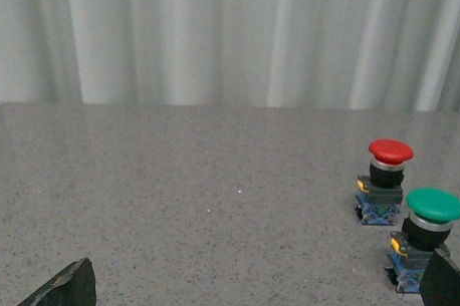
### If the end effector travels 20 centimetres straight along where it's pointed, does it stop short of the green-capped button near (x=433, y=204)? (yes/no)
No.

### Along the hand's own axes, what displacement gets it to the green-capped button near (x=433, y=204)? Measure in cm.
13.9 centimetres right, 8.1 centimetres down, 15.0 centimetres forward.

